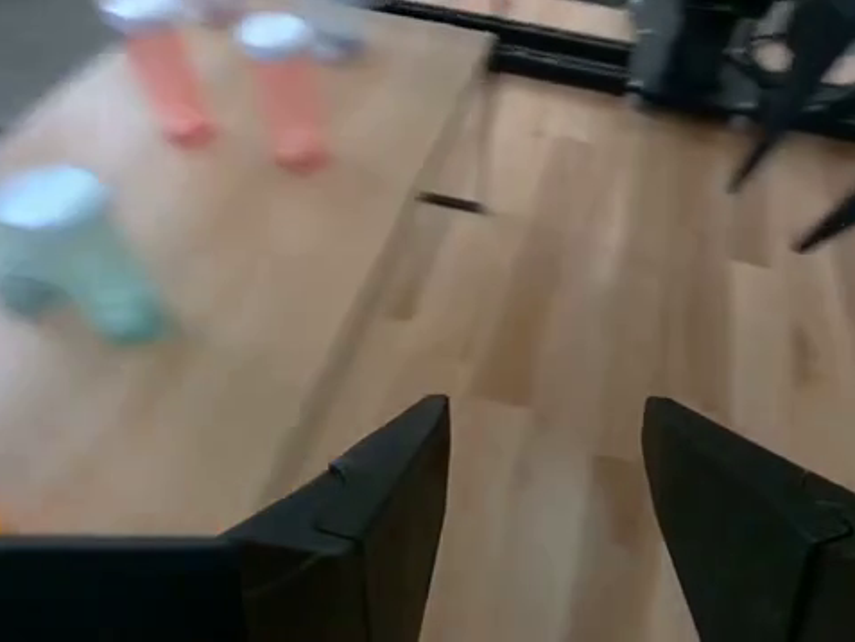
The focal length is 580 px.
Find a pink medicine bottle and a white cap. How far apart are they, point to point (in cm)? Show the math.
Pink medicine bottle: at (144, 22), depth: about 23.0 cm
White cap: at (275, 33), depth: about 22.7 cm
Difference in the image plane: about 5.4 cm
Depth difference = 23.0 - 22.7 = 0.3 cm
Straight-line distance = sqrt(difference in the image plane^2 + depth difference^2) = sqrt(5.4^2 + 0.3^2) = 5.4 cm
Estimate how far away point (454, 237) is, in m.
0.45
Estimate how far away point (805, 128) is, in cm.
57.5
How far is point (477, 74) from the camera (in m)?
0.33
